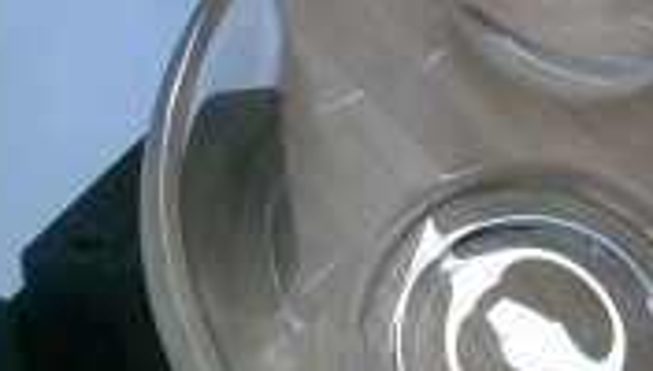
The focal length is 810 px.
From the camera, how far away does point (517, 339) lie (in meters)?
0.140

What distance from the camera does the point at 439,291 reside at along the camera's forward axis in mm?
146

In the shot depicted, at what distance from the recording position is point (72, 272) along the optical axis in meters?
0.073

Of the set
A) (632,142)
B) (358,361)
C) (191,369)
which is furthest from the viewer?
(632,142)

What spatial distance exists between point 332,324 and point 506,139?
52 mm

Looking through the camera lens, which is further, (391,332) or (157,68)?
(157,68)

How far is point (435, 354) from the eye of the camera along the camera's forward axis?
0.422 feet

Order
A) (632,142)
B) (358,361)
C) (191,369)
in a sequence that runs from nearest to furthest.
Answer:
(191,369), (358,361), (632,142)

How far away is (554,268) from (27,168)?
9.6 cm

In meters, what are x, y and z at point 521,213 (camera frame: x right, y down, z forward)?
(0.036, 0.005, 0.149)

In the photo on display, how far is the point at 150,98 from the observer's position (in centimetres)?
15.4

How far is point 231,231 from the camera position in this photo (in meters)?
0.097

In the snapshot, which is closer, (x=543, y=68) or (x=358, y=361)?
(x=358, y=361)

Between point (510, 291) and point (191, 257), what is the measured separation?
7.9cm

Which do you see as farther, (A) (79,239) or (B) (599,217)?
(B) (599,217)

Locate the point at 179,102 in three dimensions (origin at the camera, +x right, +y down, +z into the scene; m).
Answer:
(-0.014, -0.008, 0.082)

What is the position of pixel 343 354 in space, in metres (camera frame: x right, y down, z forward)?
(0.003, 0.025, 0.127)

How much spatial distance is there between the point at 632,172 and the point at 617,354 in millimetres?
35

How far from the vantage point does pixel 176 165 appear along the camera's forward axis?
79 mm

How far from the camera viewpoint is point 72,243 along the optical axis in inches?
3.01

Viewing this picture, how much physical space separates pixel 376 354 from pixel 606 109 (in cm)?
6.8

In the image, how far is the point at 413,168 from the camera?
151 mm

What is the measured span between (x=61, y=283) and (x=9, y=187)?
89mm
